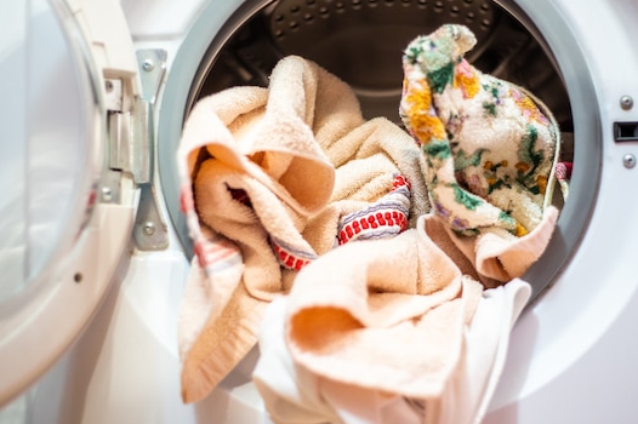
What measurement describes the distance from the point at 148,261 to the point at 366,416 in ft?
0.91

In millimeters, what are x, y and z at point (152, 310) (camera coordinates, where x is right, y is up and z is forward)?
(-163, -97, 622)

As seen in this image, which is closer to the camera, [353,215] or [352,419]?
[352,419]

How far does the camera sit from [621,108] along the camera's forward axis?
23.1 inches

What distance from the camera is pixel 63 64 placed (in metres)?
0.58

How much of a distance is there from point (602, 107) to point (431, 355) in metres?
0.30

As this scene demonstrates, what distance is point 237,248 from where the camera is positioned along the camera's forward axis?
1.99ft

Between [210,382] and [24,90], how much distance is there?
0.33 meters

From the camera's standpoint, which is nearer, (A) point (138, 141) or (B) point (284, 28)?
(A) point (138, 141)

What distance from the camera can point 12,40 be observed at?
0.62 m

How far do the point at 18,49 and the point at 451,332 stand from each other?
0.49 metres

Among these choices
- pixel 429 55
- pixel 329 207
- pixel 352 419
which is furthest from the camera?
pixel 329 207

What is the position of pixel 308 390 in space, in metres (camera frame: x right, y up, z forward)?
(-0.01, -0.14, 0.50)

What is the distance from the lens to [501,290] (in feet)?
1.93

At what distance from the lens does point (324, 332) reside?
20.2 inches

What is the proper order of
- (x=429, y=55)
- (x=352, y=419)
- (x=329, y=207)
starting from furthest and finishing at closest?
(x=329, y=207) > (x=429, y=55) > (x=352, y=419)

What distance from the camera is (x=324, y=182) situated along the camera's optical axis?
2.05ft

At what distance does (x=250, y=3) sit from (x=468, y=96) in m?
0.25

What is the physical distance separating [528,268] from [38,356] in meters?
0.45

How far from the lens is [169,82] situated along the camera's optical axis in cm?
63

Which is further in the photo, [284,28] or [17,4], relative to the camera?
[284,28]

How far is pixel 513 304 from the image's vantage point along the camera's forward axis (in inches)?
22.2

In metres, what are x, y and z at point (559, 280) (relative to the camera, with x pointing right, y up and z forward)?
(0.23, -0.07, 0.59)
